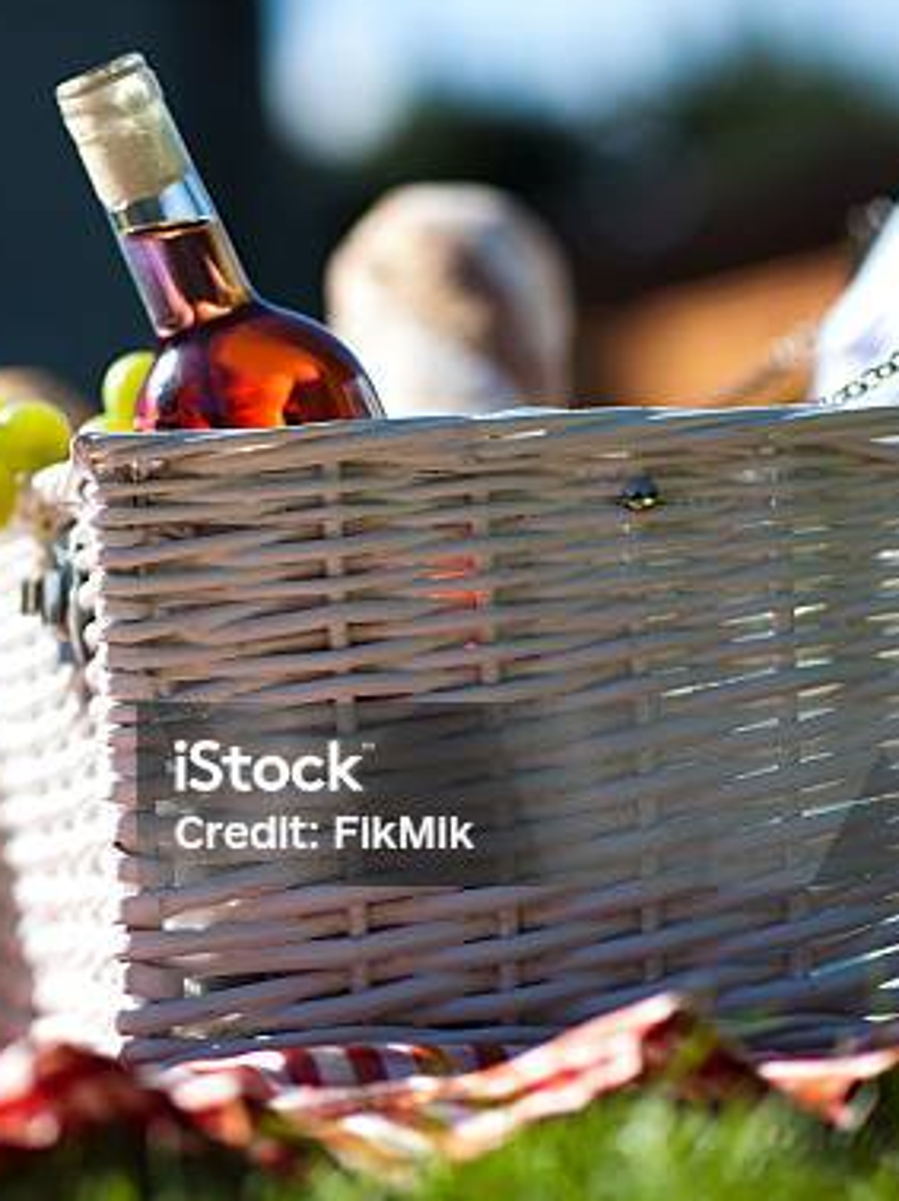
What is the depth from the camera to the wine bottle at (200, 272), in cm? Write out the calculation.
Opposite edges: (64, 81), (306, 425)
Physical size parallel to the image plane ≈ 13.3 cm
Apparent size = √((306 - 64)² + (425 - 81)²) = 421 px
Focal length ≈ 6790 px
Depth = focal length × physical size / apparent size = 6790 × 13.3 / 421 = 214.5 cm
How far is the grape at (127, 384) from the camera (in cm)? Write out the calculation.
Opposite edges: (139, 350), (116, 426)
Physical size parallel to the image plane ≈ 2.7 cm
Apparent size = √((139 - 116)² + (426 - 350)²) = 79 px
Depth = focal length × physical size / apparent size = 6790 × 2.7 / 79 = 232.1 cm
